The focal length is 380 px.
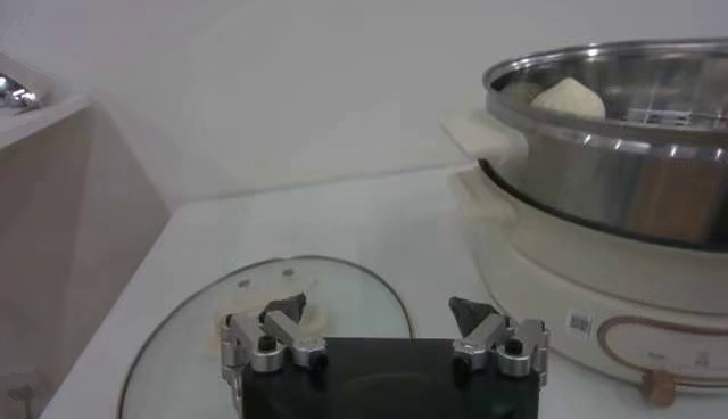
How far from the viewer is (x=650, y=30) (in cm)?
58.7

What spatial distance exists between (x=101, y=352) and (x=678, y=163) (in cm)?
52.8

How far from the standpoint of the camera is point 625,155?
0.217 meters

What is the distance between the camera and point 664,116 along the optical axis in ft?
1.315

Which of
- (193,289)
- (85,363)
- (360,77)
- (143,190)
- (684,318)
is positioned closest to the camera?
(684,318)

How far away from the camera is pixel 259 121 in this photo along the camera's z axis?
613 mm

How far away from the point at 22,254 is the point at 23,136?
15.00 inches

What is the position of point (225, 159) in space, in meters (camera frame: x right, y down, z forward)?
(-0.241, -0.088, 0.642)

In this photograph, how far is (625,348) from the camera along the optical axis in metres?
0.286

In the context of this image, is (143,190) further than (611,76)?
Yes

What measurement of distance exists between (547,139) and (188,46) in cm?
52.5

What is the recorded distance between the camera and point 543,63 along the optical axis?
1.280ft

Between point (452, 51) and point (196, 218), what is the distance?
488 mm

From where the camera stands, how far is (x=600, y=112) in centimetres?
37.9

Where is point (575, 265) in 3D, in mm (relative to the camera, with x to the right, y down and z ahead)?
(159, 41, 282)

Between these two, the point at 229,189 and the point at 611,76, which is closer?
the point at 611,76

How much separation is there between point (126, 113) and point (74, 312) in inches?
19.06

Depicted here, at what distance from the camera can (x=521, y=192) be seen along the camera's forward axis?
29.6 cm

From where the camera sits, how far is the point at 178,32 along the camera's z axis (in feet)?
1.766

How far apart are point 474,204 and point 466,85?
0.350m

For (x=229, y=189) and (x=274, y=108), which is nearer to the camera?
(x=274, y=108)

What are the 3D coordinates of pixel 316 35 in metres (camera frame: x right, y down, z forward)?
(-0.073, -0.260, 0.555)

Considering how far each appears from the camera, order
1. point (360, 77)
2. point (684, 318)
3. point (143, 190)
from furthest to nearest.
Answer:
point (143, 190), point (360, 77), point (684, 318)
